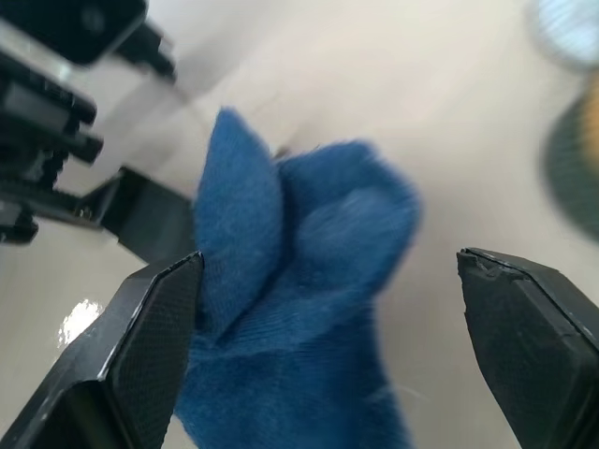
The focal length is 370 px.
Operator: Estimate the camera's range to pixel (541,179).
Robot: The camera is 152 mm from pixel (541,179).
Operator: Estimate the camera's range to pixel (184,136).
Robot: The camera is 203 mm from pixel (184,136).
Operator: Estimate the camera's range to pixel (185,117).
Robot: The camera is 209 mm from pixel (185,117).
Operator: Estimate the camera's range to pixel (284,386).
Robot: The camera is 108 mm from pixel (284,386).
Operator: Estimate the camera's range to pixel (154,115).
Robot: The camera is 215 mm from pixel (154,115).
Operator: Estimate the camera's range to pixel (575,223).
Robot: The camera is 141 mm from pixel (575,223).
